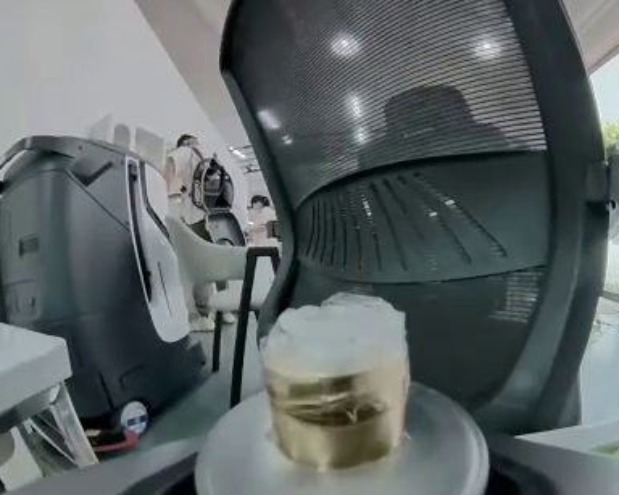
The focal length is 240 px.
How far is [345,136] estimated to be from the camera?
0.27 m

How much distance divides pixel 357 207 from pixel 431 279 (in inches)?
4.82

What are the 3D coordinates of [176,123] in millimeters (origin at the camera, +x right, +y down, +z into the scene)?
(-1487, -1438, 2605)

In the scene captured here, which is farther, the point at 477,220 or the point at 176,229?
the point at 176,229

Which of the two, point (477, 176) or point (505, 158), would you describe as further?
point (477, 176)

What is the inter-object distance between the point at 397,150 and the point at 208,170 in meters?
2.08

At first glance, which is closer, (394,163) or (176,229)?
(394,163)

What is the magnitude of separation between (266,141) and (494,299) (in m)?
0.40

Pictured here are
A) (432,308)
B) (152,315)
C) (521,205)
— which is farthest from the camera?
(152,315)

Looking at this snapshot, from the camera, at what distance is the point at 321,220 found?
352 millimetres

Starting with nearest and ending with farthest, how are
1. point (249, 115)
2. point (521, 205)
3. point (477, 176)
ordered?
point (521, 205) < point (477, 176) < point (249, 115)

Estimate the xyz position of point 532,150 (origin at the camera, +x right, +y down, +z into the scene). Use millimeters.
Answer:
(153, -80, 133)

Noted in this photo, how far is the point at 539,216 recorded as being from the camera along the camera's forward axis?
0.14 meters

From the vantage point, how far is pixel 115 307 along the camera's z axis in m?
0.71

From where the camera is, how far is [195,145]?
1962 mm

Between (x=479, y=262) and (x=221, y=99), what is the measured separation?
7628 mm

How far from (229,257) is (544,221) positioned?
0.82 meters

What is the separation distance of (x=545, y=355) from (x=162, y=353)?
111.0 cm

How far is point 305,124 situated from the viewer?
0.32 metres

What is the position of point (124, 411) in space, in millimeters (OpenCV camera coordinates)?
(-622, 481, 582)

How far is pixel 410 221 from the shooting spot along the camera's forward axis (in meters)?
0.23

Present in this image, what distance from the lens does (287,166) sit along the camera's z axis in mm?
394

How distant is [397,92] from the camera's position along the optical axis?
0.671 ft
